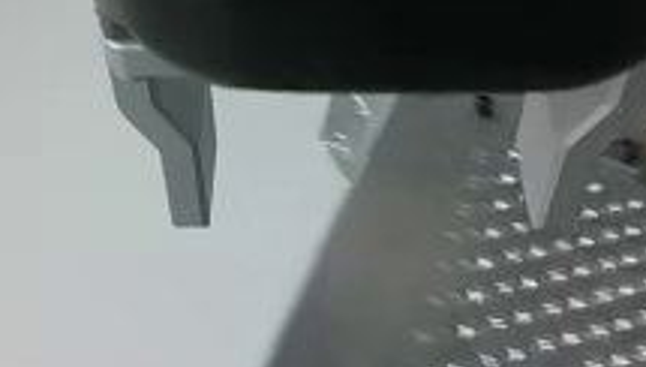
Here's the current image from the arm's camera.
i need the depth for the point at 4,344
The point at 4,344 sits about 0.31 meters away.
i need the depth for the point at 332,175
The point at 332,175 sits about 0.41 meters away.
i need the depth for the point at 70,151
The point at 70,151 sits about 0.37 meters away.
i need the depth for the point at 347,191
The point at 347,191 sits about 0.40 meters away.
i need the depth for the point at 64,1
The point at 64,1 sits about 0.45 meters away.
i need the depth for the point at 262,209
The point at 262,209 sits about 0.38 meters away.
